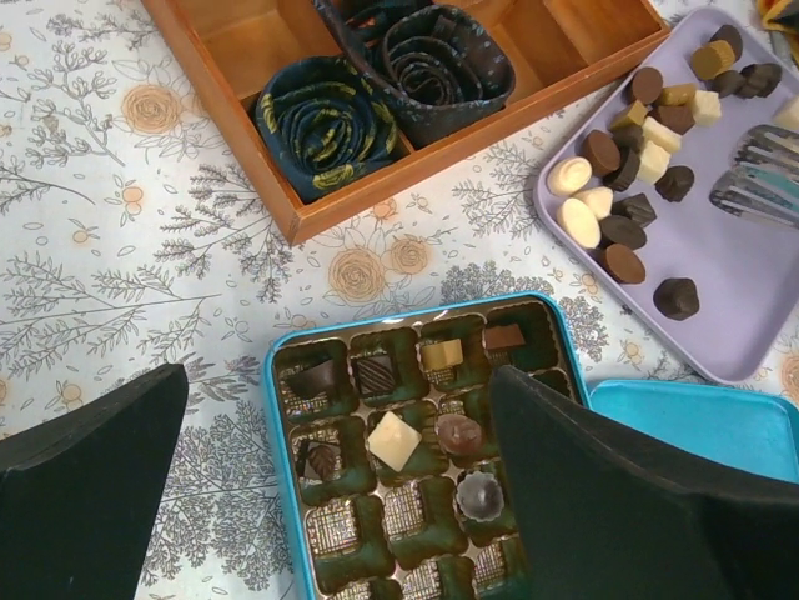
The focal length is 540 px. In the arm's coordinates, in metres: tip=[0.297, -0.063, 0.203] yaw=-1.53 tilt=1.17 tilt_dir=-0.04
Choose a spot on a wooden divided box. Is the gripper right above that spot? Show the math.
Wooden divided box: pixel (573, 43)
Going straight down, the gripper lands at: (288, 417)
Error right in the picture ≈ 0.200 m
Error up in the picture ≈ 0.277 m
Picture right, in the arm's axes = (cos(yaw), sin(yaw)) = (cos(-1.53), sin(-1.53)) = (0.041, -0.999)
Picture up, in the arm's axes = (-sin(yaw), cos(yaw)) = (0.999, 0.041)
Move = error right × picture right + error up × picture up = 0.200 × (0.041, -0.999) + 0.277 × (0.999, 0.041) = (0.285, -0.188) m
Target = tip + move = (0.297, -0.063) + (0.285, -0.188) = (0.582, -0.251) m
Length of the move = √(0.285² + (-0.188)²) = 0.341 m
Lined up (within 0.02 m)? 0.341 ≥ 0.02, so no
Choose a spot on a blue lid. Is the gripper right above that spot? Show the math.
Blue lid: pixel (738, 428)
Going straight down, the gripper lands at: (288, 417)
Error right in the picture ≈ 0.336 m
Error up in the picture ≈ 0.003 m
Picture right, in the arm's axes = (cos(yaw), sin(yaw)) = (cos(-1.53), sin(-1.53)) = (0.041, -0.999)
Picture up, in the arm's axes = (-sin(yaw), cos(yaw)) = (0.999, 0.041)
Move = error right × picture right + error up × picture up = 0.336 × (0.041, -0.999) + 0.003 × (0.999, 0.041) = (0.017, -0.336) m
Target = tip + move = (0.297, -0.063) + (0.017, -0.336) = (0.314, -0.399) m
Length of the move = √(0.017² + (-0.336)²) = 0.336 m
Lined up (within 0.02 m)? 0.336 ≥ 0.02, so no
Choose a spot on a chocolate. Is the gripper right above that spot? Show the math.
Chocolate: pixel (676, 299)
Going straight down, the gripper lands at: (288, 417)
Error right in the picture ≈ 0.286 m
Error up in the picture ≈ 0.094 m
Picture right, in the arm's axes = (cos(yaw), sin(yaw)) = (cos(-1.53), sin(-1.53)) = (0.041, -0.999)
Picture up, in the arm's axes = (-sin(yaw), cos(yaw)) = (0.999, 0.041)
Move = error right × picture right + error up × picture up = 0.286 × (0.041, -0.999) + 0.094 × (0.999, 0.041) = (0.106, -0.282) m
Target = tip + move = (0.297, -0.063) + (0.106, -0.282) = (0.403, -0.345) m
Length of the move = √(0.106² + (-0.282)²) = 0.301 m
Lined up (within 0.02 m)? 0.301 ≥ 0.02, so no
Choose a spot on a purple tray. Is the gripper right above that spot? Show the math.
Purple tray: pixel (749, 261)
Going straight down, the gripper lands at: (288, 417)
Error right in the picture ≈ 0.375 m
Error up in the picture ≈ 0.137 m
Picture right, in the arm's axes = (cos(yaw), sin(yaw)) = (cos(-1.53), sin(-1.53)) = (0.041, -0.999)
Picture up, in the arm's axes = (-sin(yaw), cos(yaw)) = (0.999, 0.041)
Move = error right × picture right + error up × picture up = 0.375 × (0.041, -0.999) + 0.137 × (0.999, 0.041) = (0.152, -0.369) m
Target = tip + move = (0.297, -0.063) + (0.152, -0.369) = (0.449, -0.432) m
Length of the move = √(0.152² + (-0.369)²) = 0.399 m
Lined up (within 0.02 m)? 0.399 ≥ 0.02, so no
